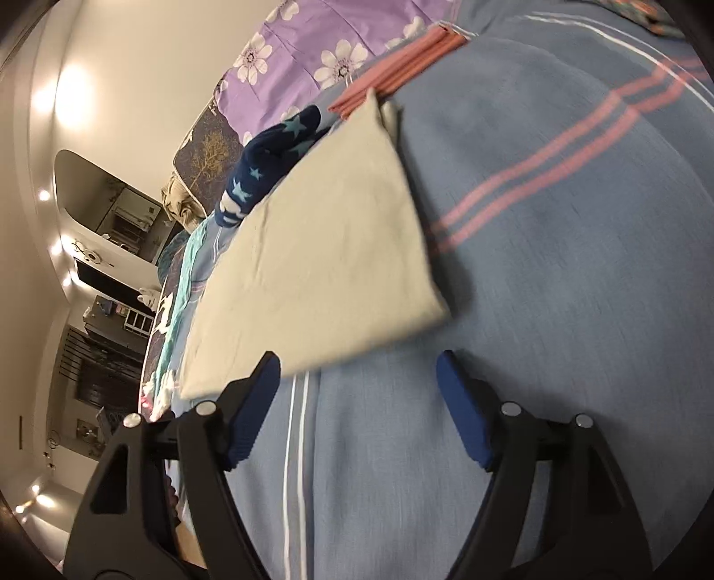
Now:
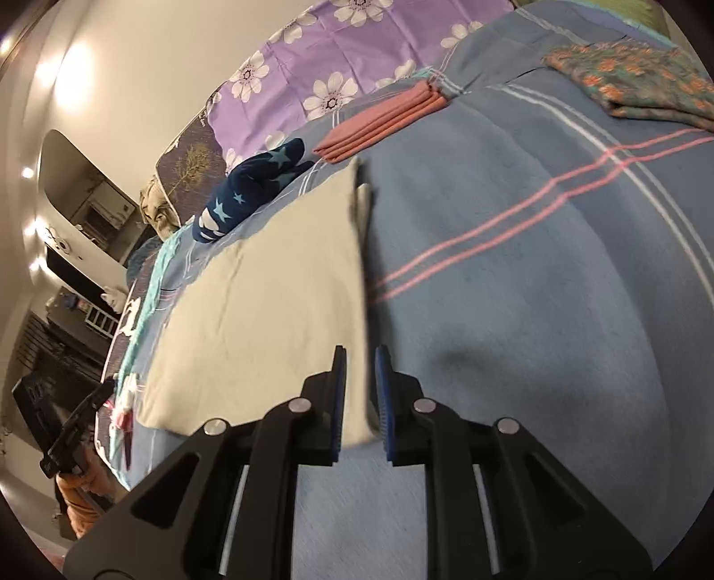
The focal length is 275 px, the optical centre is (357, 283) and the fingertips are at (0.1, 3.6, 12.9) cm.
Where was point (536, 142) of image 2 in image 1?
[581, 58]
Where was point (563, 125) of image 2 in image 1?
[604, 41]
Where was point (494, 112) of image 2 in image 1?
[524, 38]
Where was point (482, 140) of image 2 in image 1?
[520, 62]
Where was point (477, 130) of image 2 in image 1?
[511, 54]
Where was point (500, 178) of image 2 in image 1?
[552, 95]
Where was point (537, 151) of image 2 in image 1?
[585, 65]
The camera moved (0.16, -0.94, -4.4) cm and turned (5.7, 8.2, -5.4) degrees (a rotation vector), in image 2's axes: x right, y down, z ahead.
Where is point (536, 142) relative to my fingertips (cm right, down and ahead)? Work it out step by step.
Same point in image 1: (581, 58)
Lens distortion: too large to triangulate
Depth by eye ≈ 15.2 cm
Right of the camera ≈ 13.2 cm
Down from the camera ≈ -10.4 cm
Offset = (right, down, depth) − fingertips = (13.2, -10.4, 15.2) − (0.1, 3.6, 12.9) = (13.1, -14.0, 2.3) cm
Between the fingers? no
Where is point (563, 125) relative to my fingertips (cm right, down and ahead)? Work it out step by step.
Same point in image 1: (604, 41)
Lens distortion: too large to triangulate
Depth by eye ≈ 13.8 cm
Right of the camera ≈ 15.6 cm
Down from the camera ≈ -12.0 cm
Offset = (right, down, depth) − fingertips = (15.6, -12.0, 13.8) − (0.1, 3.6, 12.9) = (15.5, -15.6, 0.9) cm
Between the fingers? no
